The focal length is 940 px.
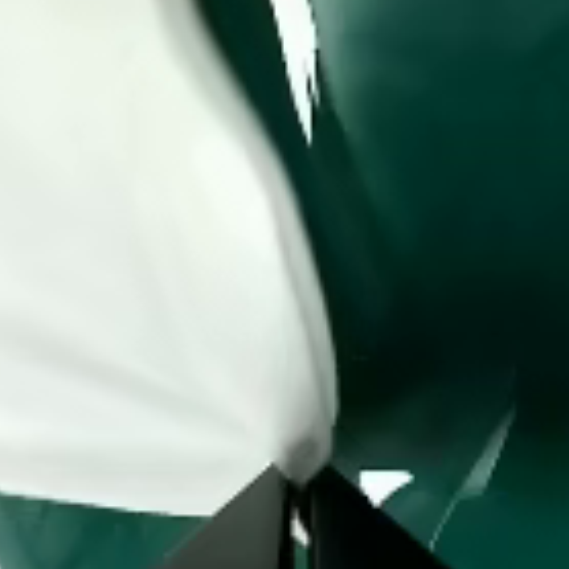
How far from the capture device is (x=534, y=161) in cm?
14.2

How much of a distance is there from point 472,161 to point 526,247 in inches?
0.66

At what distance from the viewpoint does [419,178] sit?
0.15 metres

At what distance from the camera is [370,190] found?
0.15 meters

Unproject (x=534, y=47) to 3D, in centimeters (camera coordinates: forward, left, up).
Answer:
(13.3, -3.4, 3.2)

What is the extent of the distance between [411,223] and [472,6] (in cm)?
3.6

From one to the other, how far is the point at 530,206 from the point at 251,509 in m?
0.06

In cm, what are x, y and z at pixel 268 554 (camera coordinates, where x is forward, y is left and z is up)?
(12.3, 0.2, -3.6)

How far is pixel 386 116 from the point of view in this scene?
0.14 metres

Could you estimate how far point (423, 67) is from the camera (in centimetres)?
13.9

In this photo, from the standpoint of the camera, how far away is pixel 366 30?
0.453ft

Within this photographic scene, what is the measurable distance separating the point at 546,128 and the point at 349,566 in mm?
68

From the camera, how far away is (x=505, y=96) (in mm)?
138

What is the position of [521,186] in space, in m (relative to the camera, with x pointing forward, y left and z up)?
(0.145, -0.036, 0.015)

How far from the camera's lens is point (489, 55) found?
0.444 ft

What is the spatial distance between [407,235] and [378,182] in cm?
1.0

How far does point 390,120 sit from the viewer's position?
0.475 feet
